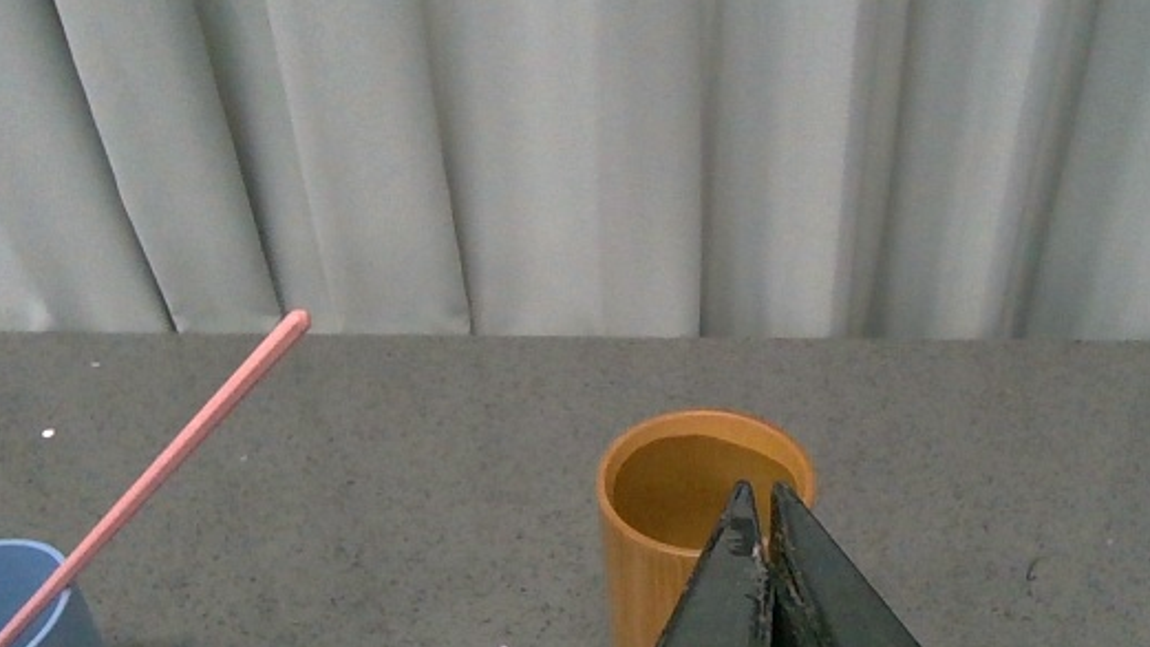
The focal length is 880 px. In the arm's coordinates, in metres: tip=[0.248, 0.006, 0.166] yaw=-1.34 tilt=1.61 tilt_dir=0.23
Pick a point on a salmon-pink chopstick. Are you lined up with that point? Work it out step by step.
Salmon-pink chopstick: at (290, 330)
Where the gripper would land if it went straight down: below the picture
Error right in the picture ≈ -0.137 m
Error up in the picture ≈ 0.178 m
Picture right, in the arm's axes = (cos(yaw), sin(yaw)) = (cos(-1.34), sin(-1.34)) = (0.229, -0.973)
Picture up, in the arm's axes = (-sin(yaw), cos(yaw)) = (0.973, 0.229)
Move = error right × picture right + error up × picture up = -0.137 × (0.229, -0.973) + 0.178 × (0.973, 0.229) = (0.142, 0.174) m
Target = tip + move = (0.248, 0.006) + (0.142, 0.174) = (0.390, 0.180) m
Distance to move = √(0.142² + 0.174²) = 0.225 m
Lined up (within 0.02 m)? 0.225 ≥ 0.02, so no
